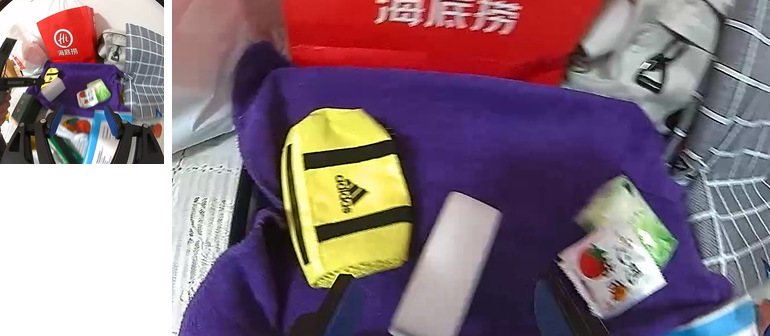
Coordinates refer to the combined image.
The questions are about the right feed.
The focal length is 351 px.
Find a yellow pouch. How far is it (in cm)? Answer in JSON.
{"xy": [345, 195], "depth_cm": 20.6}
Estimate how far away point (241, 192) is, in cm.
18.3
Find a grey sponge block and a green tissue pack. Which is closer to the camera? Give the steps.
Grey sponge block: pixel (446, 272), depth ≈ 16.7 cm
Green tissue pack: pixel (631, 211), depth ≈ 24.0 cm
Depths: 16.7 < 24.0
Closer to the camera: grey sponge block
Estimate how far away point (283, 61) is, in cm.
23.0
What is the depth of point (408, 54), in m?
0.242
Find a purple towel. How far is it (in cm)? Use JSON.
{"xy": [511, 150], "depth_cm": 27.5}
